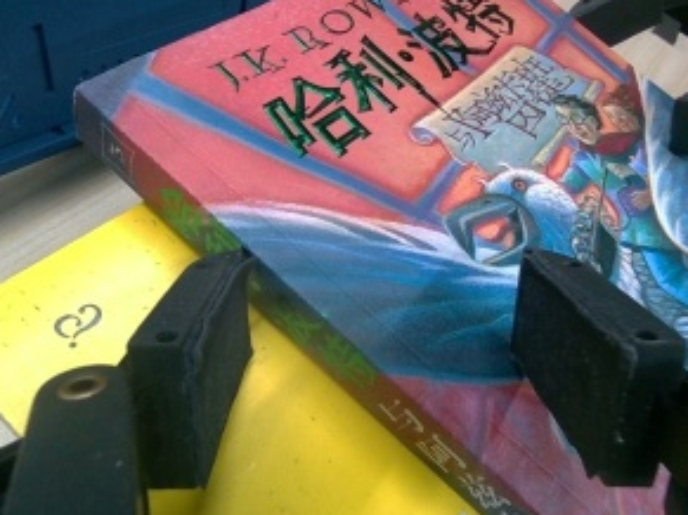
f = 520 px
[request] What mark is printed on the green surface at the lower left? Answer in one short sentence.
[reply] The surface there is yellow, not green, and it has a question mark on it.
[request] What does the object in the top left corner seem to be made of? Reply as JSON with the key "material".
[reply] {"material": "plastic"}
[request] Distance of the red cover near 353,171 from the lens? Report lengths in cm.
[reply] 11 centimeters
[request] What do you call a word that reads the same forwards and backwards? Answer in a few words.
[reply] A palindrome
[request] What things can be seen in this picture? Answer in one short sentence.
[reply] There is a colorful paperback with Chinese writing, a flat yellow item, a dark blue object and some black gripper parts.
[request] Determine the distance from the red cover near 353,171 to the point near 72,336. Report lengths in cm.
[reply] 6 centimeters
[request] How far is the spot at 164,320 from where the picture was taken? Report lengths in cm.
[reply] 7 centimeters
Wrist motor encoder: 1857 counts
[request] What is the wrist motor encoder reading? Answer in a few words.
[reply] 1857 counts
